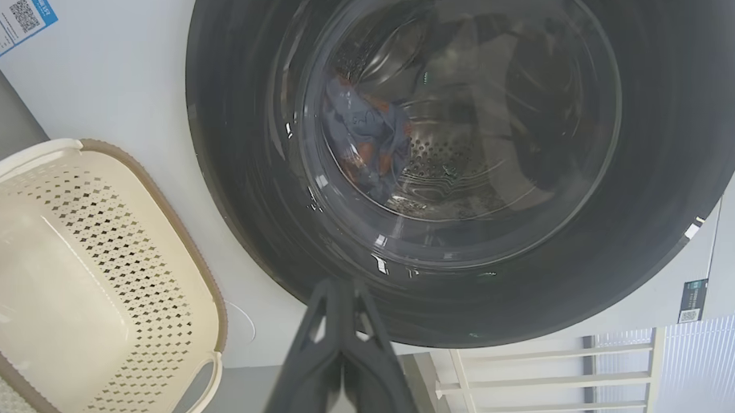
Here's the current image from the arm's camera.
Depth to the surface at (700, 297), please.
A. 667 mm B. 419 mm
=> B.
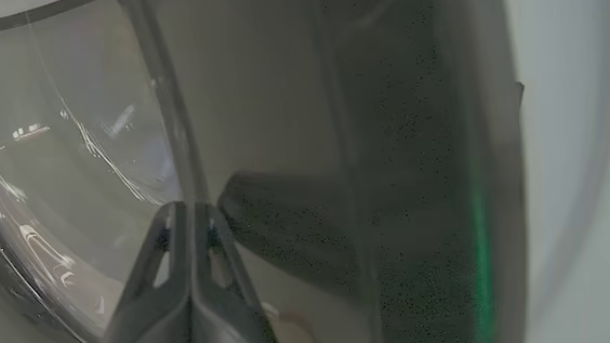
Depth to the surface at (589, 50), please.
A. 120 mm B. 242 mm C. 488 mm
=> A.
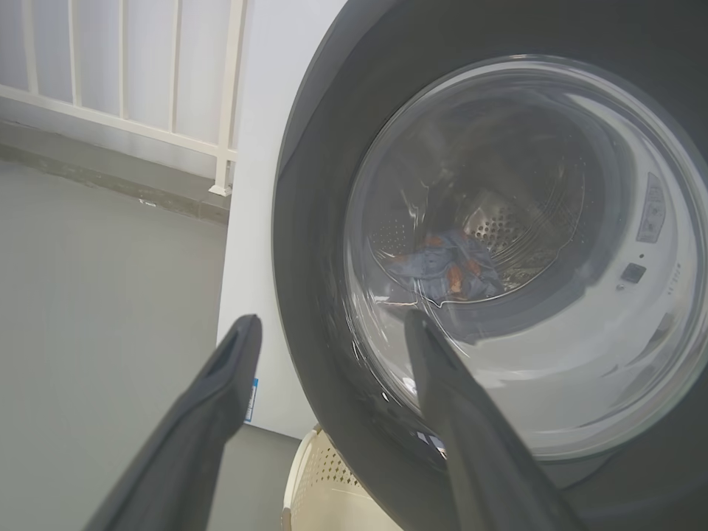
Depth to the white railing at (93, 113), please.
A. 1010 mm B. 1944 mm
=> A.
